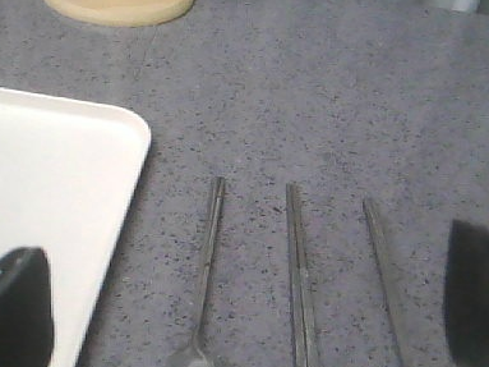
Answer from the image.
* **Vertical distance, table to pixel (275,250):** 0.0 cm
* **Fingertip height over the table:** 19.2 cm
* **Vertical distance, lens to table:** 28.6 cm
